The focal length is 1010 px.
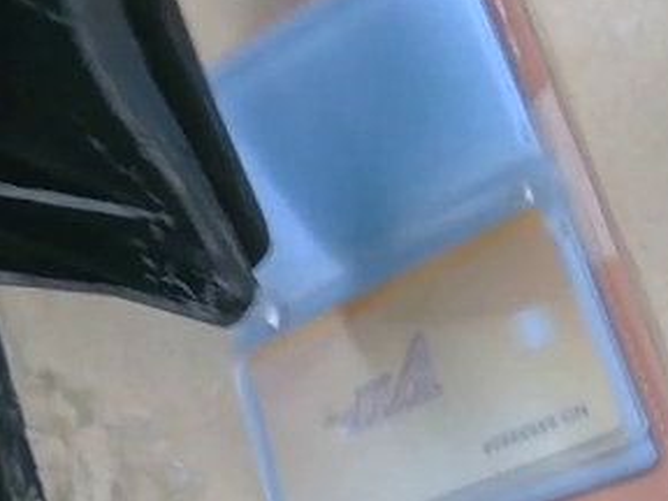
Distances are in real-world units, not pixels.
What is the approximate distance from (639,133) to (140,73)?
0.383ft

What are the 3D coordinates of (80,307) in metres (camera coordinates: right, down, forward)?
(-0.081, 0.018, 0.317)

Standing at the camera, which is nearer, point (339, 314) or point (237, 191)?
point (237, 191)

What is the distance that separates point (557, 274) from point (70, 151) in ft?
0.37

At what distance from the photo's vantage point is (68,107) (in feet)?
0.61

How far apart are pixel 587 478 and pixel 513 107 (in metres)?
0.09

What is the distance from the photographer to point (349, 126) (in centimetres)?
26.1

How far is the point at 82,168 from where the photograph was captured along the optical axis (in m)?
0.20

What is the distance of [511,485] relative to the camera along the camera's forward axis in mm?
233

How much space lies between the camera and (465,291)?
0.24 meters

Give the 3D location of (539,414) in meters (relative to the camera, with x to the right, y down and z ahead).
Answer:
(0.046, 0.038, 0.231)

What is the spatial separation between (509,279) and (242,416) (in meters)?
0.09

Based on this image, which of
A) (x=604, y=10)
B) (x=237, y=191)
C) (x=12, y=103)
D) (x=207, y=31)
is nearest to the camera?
(x=12, y=103)

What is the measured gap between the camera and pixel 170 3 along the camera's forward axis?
0.669 ft

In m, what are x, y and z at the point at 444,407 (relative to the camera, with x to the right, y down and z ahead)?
(0.026, 0.038, 0.244)

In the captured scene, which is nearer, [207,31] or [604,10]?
[604,10]

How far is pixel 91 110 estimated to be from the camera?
188mm

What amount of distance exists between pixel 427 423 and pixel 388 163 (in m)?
0.07

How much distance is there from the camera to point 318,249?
263 mm

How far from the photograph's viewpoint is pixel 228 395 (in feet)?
0.93

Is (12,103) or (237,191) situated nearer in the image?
(12,103)

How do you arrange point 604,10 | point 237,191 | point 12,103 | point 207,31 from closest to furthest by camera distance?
point 12,103 → point 237,191 → point 604,10 → point 207,31

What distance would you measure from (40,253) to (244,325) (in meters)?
0.08
